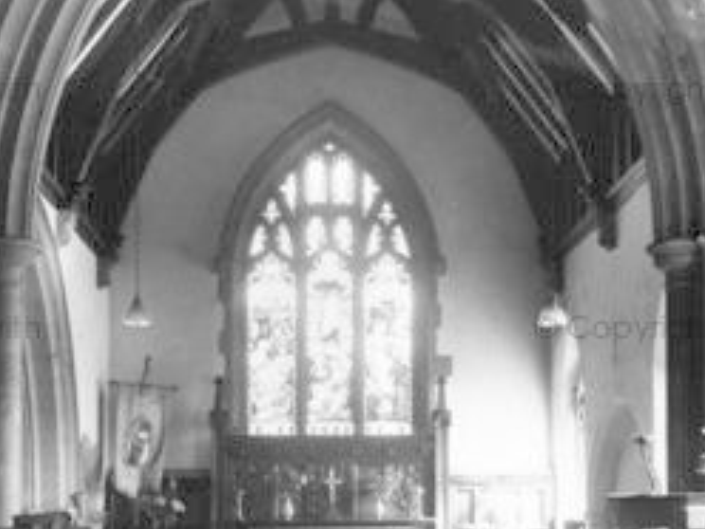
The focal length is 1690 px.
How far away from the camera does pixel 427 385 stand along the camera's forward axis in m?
15.9

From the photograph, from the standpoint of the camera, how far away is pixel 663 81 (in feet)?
28.6

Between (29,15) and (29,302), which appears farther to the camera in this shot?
(29,302)

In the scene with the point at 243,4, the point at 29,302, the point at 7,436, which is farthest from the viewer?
the point at 243,4

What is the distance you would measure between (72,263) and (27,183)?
202 inches

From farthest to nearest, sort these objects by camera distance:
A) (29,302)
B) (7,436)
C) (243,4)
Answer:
(243,4) > (29,302) > (7,436)

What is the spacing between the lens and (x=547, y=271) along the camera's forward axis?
1607 centimetres

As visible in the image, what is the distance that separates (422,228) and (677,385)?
7787 mm

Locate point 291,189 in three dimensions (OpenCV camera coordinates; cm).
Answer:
(-58, -72, 1614)

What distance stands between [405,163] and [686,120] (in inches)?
300

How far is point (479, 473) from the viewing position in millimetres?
15882

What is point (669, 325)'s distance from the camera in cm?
864

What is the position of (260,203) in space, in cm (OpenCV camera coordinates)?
(-88, -58, 1604)

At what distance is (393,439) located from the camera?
50.8 feet

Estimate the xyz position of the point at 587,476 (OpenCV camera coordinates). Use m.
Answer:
(1.97, 1.78, 14.15)

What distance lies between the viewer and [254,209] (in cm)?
1602

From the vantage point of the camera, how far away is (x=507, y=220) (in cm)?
1618

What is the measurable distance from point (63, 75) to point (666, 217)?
315 cm

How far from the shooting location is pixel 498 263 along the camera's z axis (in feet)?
53.0

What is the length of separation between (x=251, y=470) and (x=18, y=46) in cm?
751

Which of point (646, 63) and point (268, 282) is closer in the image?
point (646, 63)

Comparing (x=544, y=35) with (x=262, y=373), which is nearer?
(x=544, y=35)

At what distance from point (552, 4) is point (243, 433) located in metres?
5.95
